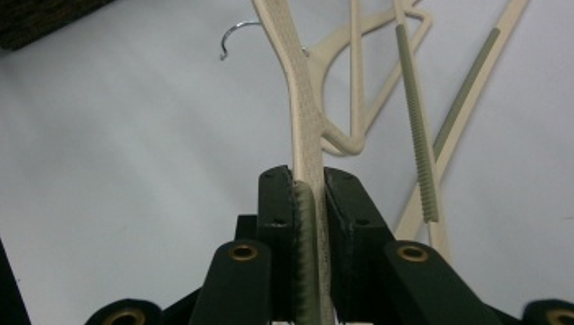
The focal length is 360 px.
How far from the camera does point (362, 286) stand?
7.5 cm

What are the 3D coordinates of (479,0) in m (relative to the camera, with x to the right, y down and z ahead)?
(0.157, -0.132, 0.299)

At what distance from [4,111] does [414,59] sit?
0.339 meters

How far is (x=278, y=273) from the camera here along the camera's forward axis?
0.247 ft

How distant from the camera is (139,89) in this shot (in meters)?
0.290

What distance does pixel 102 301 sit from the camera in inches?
7.93

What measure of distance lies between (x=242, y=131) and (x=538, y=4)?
0.254m

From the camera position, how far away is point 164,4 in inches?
13.65

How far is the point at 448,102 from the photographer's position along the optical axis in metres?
0.251

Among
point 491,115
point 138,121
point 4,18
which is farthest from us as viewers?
point 4,18

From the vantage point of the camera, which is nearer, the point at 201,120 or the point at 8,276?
the point at 201,120

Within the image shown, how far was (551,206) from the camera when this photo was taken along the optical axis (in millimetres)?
206

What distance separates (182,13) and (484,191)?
0.294m

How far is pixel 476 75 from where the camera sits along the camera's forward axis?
0.256 meters

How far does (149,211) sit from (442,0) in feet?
0.940

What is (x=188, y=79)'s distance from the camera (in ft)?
0.951

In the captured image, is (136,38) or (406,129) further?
(136,38)

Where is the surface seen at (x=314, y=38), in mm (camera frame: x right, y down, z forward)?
(23, -103, 298)

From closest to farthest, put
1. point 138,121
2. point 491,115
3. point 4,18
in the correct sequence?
point 491,115
point 138,121
point 4,18

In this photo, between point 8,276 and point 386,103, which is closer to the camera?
point 386,103

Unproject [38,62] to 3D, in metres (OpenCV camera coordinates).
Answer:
(-0.231, -0.093, 0.321)

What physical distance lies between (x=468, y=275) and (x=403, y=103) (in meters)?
0.121

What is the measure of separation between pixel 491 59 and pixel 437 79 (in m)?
0.041
